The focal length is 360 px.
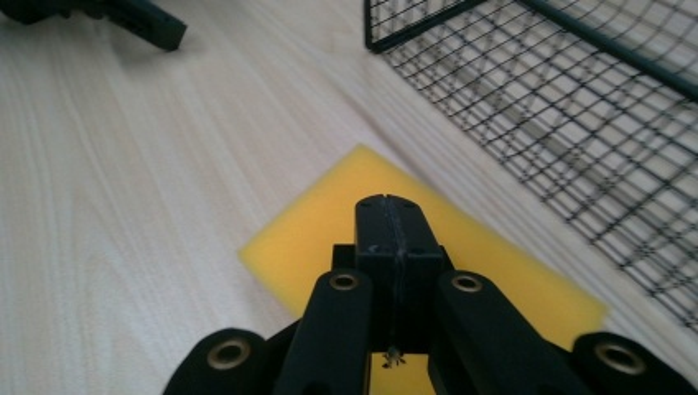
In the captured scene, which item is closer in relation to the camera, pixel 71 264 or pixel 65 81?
pixel 71 264

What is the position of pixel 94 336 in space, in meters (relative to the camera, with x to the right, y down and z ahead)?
(-0.107, 0.059, 0.150)

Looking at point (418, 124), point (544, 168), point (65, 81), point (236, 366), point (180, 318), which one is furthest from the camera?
point (65, 81)

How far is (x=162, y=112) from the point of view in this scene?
0.216 m

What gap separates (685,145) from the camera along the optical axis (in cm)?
17.3

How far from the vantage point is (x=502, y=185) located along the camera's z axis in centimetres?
17.1

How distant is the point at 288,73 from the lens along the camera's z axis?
0.225 meters

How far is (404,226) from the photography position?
8.4 cm

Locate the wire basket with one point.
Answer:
(577, 106)

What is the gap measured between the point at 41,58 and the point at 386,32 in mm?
245

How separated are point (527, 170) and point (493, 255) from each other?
5.2 centimetres

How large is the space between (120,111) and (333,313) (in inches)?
8.80

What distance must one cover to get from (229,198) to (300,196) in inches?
1.44

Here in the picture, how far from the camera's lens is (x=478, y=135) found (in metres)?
0.187

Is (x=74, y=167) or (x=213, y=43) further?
(x=213, y=43)

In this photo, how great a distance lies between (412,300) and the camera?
0.248 feet

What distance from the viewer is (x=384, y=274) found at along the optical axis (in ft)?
0.246

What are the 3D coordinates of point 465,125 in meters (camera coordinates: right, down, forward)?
(0.062, -0.038, 0.191)

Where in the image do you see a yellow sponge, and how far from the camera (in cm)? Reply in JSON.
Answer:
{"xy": [330, 226], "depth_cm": 16.5}
